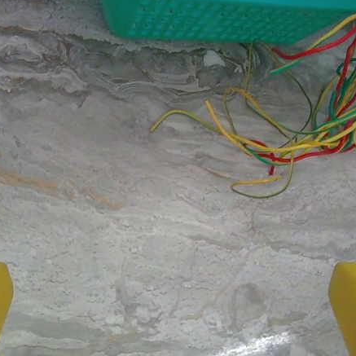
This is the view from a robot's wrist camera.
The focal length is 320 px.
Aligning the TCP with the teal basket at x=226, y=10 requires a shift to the right.
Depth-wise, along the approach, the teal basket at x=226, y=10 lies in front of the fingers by 19.0 centimetres.
